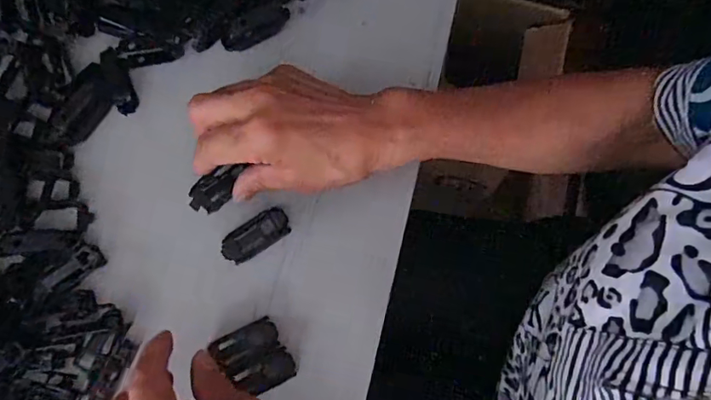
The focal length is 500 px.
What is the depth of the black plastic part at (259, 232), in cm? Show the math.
Endpoints: (223, 257), (287, 215)
Actual size ≈ 5.4 cm
Apparent size = √((287 - 223)² + (257 - 215)²) = 77 px
Distance from the camera = focal length · actual size / apparent size = 500 · 5.4 / 77 = 35.1 cm
